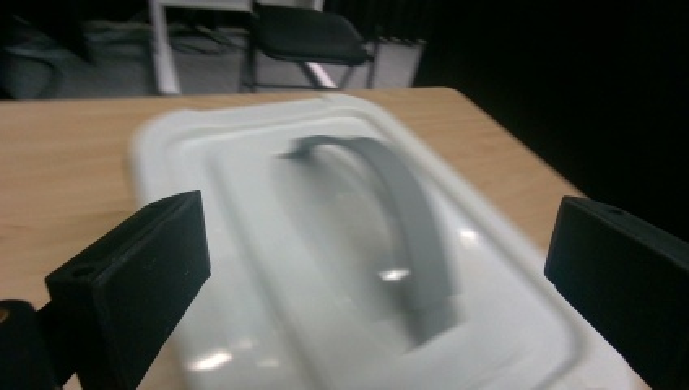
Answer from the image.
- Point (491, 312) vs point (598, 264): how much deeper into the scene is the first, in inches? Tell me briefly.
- 9.7 inches behind.
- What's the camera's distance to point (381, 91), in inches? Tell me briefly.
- Close to 23.9 inches.
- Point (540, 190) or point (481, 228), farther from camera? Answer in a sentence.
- Point (540, 190) is the farther one.
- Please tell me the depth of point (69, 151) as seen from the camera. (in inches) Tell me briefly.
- 14.1 inches, roughly.
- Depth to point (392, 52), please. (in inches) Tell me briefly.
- Estimated at 93.0 inches.
